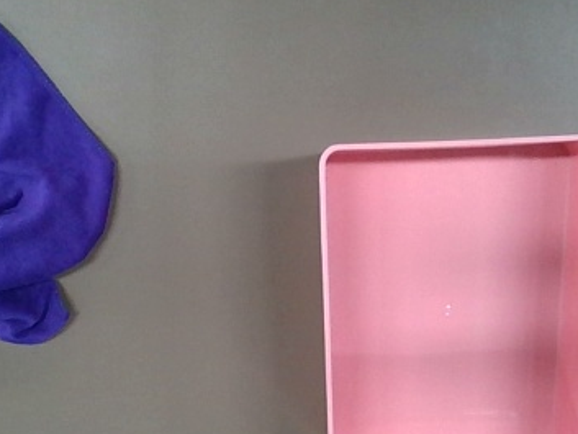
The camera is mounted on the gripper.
1. How far away from the viewer does the spot at pixel [185, 20] sit, in centimetres? Answer in JSON.
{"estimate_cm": 55.6}
2. I need to know if the spot at pixel [85, 346] is closer than 100 cm to the camera. Answer in JSON.
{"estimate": true}
3. the camera and the spot at pixel [480, 364] more than 28 cm apart? Answer in JSON.
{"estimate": true}
4. Depth of the spot at pixel [539, 387] from the viewer, in centimetres? Answer in JSON.
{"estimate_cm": 60.0}
